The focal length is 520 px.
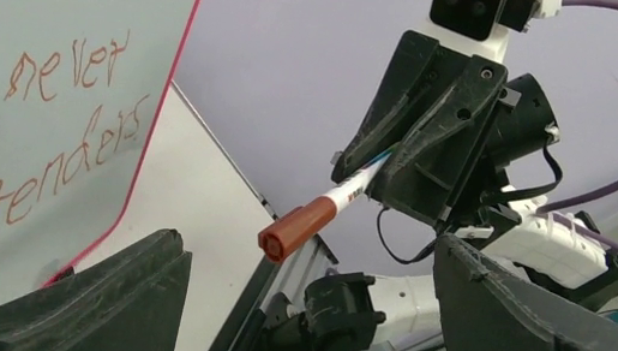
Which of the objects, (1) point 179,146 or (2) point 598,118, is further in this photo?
(2) point 598,118

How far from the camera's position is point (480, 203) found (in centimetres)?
40.3

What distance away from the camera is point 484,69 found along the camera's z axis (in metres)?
0.29

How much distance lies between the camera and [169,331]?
137 millimetres

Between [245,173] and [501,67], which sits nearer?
[501,67]

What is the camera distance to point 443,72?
311mm

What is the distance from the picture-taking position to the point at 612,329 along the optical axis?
0.08 m

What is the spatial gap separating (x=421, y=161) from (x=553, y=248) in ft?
0.93

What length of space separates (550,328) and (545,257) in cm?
46.2

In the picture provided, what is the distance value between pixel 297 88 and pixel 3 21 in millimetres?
610

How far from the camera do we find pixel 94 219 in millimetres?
443

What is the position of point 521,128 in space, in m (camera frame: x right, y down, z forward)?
(0.150, -0.033, 0.361)

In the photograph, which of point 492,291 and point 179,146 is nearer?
point 492,291

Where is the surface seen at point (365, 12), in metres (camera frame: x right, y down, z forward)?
(0.084, -0.239, 0.766)

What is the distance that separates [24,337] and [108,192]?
0.39m

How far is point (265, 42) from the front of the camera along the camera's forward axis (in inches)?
31.83

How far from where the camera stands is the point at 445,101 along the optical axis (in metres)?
0.28
